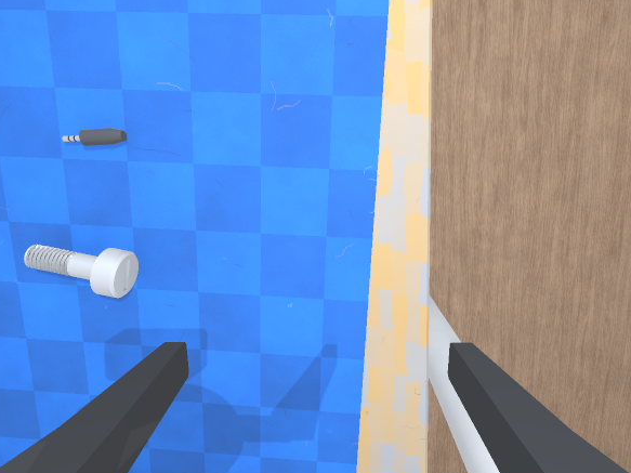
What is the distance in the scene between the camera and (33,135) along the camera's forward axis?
0.233 metres

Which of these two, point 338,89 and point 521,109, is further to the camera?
point 521,109

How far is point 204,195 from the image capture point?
233 millimetres

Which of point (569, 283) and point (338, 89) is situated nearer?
point (338, 89)

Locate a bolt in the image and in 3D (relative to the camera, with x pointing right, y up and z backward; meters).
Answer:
(101, 271), at (-0.129, -0.021, -0.217)

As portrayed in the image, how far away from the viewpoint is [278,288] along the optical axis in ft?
0.796

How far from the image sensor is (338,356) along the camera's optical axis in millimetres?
250

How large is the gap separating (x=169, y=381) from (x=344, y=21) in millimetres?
204

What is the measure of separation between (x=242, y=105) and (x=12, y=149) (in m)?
0.156

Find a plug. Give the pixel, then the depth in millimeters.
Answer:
(97,136), 220 millimeters

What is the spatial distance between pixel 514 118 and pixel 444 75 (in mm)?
206

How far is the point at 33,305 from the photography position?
0.258 m

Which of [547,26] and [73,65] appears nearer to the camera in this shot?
[73,65]

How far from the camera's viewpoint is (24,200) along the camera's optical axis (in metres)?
0.242

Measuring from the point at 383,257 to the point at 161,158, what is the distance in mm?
156

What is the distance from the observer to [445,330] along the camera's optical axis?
0.748 meters

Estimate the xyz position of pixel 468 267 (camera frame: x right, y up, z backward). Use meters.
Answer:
(0.416, -0.087, -0.969)

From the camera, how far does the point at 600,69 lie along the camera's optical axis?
2.789ft

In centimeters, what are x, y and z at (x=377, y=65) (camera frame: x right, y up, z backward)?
(3.6, 10.0, -21.0)
